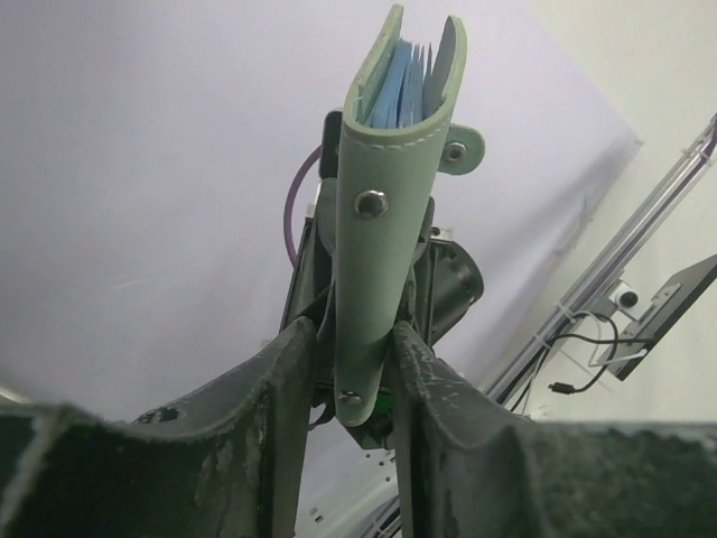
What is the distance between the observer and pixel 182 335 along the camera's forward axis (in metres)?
0.715

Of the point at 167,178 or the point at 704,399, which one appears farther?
the point at 704,399

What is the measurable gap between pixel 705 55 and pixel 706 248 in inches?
13.97

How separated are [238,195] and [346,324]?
0.579 m

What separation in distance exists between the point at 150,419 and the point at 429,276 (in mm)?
177

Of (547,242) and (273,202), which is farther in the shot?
(547,242)

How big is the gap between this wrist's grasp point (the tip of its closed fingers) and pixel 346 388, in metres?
0.020

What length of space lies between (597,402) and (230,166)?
0.839m

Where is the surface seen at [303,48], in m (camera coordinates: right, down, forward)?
(-0.073, -0.291, 0.640)

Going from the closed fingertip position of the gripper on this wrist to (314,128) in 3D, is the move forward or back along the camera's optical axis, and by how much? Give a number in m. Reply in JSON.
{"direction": "forward", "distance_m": 0.516}

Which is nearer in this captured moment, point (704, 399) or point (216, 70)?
point (216, 70)

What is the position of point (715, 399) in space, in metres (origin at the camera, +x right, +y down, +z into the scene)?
(0.766, 0.280, 1.005)

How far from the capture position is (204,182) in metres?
0.667

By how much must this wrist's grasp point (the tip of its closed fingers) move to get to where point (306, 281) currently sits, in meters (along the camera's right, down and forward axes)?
(-0.023, -0.012, 0.082)

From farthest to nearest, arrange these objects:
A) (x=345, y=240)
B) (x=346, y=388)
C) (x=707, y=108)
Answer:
(x=707, y=108) > (x=346, y=388) > (x=345, y=240)

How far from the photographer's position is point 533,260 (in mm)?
802

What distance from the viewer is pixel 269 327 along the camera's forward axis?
0.724m

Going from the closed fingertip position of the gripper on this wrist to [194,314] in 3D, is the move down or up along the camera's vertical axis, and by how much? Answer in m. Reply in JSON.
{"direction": "down", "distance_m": 0.048}

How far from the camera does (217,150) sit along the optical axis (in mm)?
659

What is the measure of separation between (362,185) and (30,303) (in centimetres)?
74.7

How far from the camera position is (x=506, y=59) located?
2.298 ft

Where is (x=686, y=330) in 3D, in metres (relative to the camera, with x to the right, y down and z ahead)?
(0.665, 0.124, 0.955)

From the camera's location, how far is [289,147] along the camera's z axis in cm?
66.8

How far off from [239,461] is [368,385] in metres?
0.086

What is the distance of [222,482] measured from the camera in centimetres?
6.1

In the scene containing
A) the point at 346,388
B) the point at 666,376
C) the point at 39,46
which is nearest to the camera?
the point at 346,388

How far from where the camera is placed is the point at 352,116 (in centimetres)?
9.4
